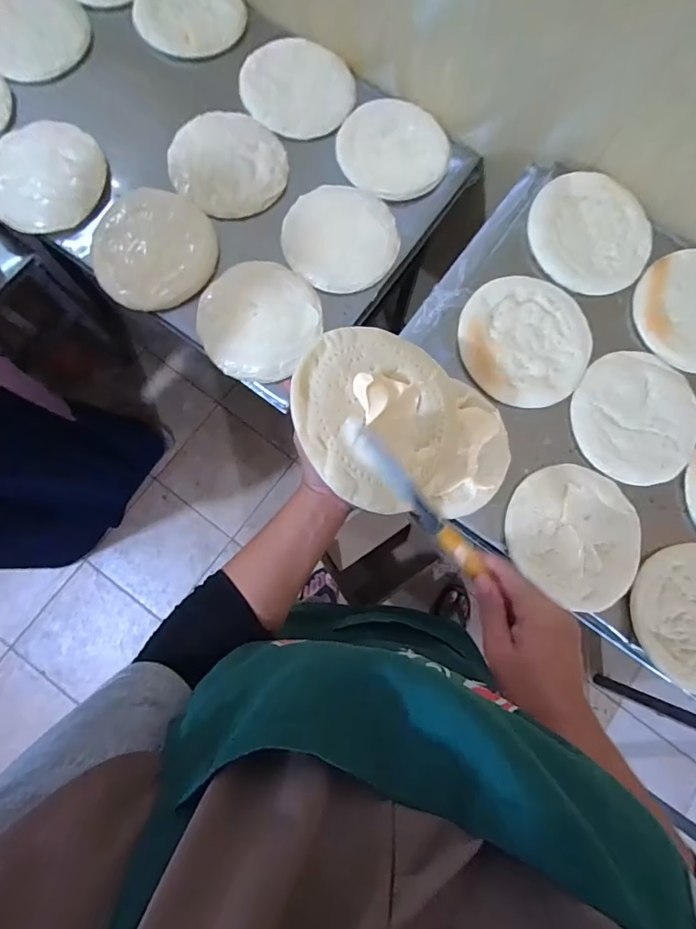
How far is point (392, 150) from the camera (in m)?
0.824
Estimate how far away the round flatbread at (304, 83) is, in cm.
83.2
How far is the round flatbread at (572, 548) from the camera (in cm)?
65.8
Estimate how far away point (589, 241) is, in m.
0.719
